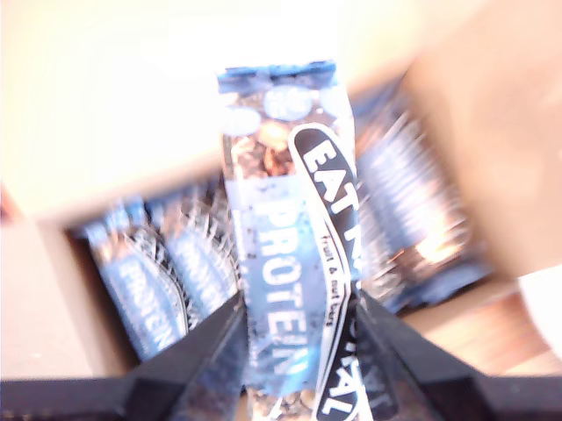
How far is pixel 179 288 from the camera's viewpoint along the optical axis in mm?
244

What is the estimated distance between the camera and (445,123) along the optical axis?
23.0cm

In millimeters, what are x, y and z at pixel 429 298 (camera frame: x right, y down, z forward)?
(95, 56, 266)

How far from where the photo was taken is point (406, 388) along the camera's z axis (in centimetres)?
8.2

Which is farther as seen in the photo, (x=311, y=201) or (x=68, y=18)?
(x=68, y=18)

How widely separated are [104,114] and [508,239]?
222 millimetres

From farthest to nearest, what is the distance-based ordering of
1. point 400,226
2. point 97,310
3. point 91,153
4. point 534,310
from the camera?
point 534,310
point 400,226
point 97,310
point 91,153

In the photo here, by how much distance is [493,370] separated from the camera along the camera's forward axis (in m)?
0.294

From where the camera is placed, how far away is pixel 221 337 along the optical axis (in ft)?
0.321

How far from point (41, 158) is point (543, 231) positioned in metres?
0.254

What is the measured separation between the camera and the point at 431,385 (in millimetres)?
73

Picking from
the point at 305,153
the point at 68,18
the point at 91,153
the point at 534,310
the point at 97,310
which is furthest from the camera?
the point at 534,310

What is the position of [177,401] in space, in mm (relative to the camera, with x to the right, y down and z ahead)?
(-20, 34, 72)

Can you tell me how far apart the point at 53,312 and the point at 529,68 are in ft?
0.856

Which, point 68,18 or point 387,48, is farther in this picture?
point 387,48

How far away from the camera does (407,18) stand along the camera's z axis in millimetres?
215

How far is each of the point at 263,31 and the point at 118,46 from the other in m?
0.069

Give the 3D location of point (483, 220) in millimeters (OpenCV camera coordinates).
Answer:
(115, 3, 234)

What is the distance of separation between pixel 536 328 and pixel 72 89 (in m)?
0.337

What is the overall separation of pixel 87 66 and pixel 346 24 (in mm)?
129

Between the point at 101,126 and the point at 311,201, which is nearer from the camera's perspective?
the point at 311,201

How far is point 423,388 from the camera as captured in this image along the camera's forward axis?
74 mm

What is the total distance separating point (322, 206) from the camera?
10.7cm
